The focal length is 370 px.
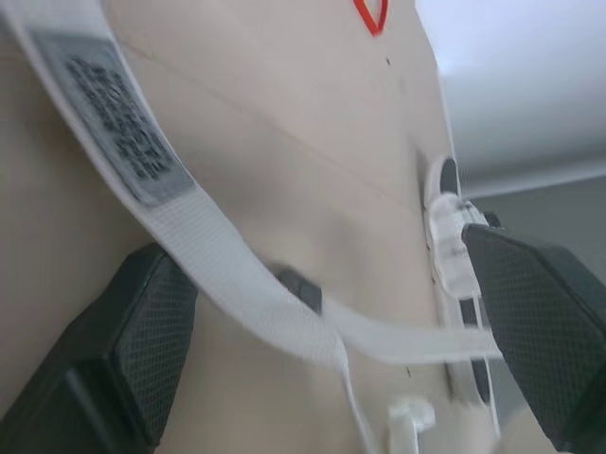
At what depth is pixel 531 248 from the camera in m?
0.07

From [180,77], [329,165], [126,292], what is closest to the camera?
[126,292]

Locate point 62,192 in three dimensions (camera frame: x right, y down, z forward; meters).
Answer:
(-0.046, -0.006, 0.069)

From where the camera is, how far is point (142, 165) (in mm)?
72

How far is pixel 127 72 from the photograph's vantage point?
0.257ft

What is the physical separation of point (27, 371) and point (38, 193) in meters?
0.03

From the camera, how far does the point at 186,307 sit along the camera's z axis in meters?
0.08

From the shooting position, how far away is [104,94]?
0.07m

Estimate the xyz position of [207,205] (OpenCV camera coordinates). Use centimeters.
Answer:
(-2.2, -0.5, 8.5)

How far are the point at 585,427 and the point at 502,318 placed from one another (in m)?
0.03

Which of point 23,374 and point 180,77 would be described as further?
point 180,77

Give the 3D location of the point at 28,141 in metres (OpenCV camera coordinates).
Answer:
(-0.050, -0.015, 0.066)

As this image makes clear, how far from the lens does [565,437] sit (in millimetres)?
64

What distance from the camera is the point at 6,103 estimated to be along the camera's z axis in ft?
0.21

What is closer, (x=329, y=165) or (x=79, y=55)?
(x=79, y=55)

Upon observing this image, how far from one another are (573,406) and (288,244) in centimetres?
9.0

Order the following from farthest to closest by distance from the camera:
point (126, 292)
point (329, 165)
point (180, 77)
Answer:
point (329, 165) > point (180, 77) > point (126, 292)

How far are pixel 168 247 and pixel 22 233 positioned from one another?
0.081ft

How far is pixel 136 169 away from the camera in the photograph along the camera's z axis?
2.81 inches

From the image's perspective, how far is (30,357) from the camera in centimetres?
6.5

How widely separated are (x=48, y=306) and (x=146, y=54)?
0.07 meters
